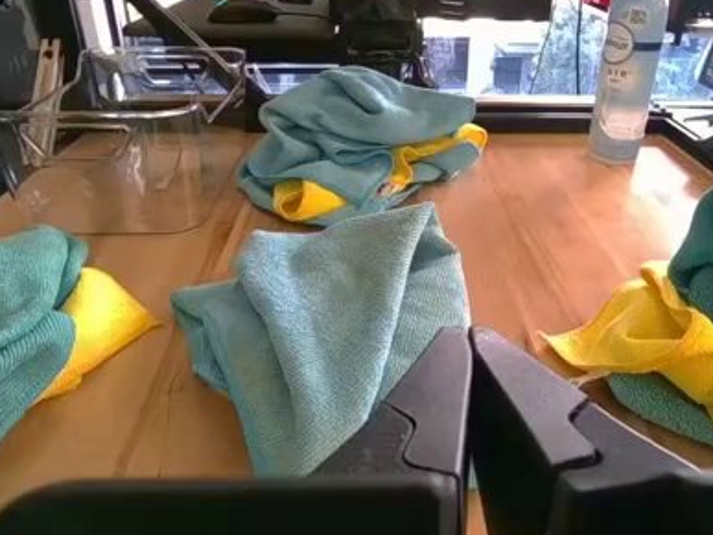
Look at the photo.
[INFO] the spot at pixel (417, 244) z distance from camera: 37.4 cm
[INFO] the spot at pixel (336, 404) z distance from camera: 27.3 cm
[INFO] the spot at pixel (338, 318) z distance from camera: 31.6 cm
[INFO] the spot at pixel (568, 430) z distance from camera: 6.6 cm
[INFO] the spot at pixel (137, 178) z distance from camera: 50.0 cm
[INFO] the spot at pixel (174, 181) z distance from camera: 51.1 cm
